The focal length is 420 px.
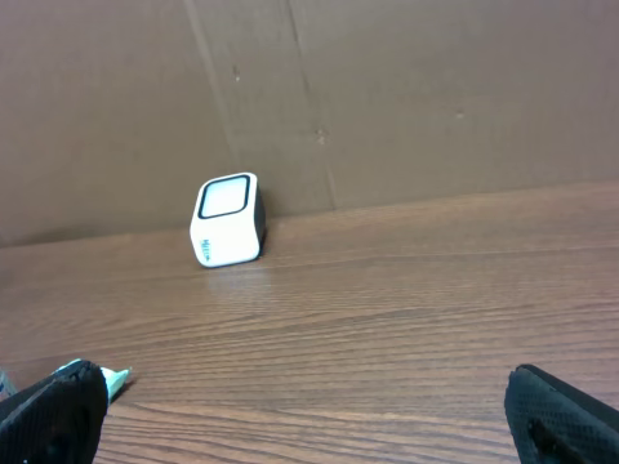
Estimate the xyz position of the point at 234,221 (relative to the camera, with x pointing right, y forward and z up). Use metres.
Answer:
(-0.099, 0.550, 0.015)

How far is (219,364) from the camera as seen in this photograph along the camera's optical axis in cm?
39.3

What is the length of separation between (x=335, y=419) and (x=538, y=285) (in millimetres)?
228

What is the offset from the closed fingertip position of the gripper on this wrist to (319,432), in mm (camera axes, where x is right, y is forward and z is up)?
(7, 207, -110)

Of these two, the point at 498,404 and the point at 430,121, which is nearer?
the point at 498,404

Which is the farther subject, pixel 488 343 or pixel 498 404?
pixel 488 343

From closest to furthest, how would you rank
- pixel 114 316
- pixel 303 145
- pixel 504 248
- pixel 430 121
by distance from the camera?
pixel 504 248 → pixel 114 316 → pixel 430 121 → pixel 303 145

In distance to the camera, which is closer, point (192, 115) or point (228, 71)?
point (228, 71)

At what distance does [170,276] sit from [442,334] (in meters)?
0.381

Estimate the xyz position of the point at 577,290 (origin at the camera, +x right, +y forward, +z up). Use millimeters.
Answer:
(239, 372, -52)

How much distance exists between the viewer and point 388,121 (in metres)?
0.580

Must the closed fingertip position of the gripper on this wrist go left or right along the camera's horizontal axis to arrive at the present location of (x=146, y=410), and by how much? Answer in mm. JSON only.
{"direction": "left", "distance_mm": 140}

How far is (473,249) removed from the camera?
0.471m

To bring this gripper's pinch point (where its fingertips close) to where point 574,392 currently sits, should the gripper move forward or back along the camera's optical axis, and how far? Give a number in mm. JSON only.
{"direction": "back", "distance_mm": 19}

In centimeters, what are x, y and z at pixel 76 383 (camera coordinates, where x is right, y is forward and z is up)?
(-4.7, 8.4, -3.1)

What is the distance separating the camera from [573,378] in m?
0.294

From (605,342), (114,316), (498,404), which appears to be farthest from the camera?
(114,316)

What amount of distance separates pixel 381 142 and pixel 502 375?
14.64 inches

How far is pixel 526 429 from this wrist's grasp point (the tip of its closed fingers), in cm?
4.7

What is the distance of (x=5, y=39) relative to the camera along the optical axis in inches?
26.39

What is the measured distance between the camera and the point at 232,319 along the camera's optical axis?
0.454 m

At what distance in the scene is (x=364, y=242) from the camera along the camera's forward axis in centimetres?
54.1

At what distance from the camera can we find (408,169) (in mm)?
604

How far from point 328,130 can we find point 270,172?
11.6 centimetres

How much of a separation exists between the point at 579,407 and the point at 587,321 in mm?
323

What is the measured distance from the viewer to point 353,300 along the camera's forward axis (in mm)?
434
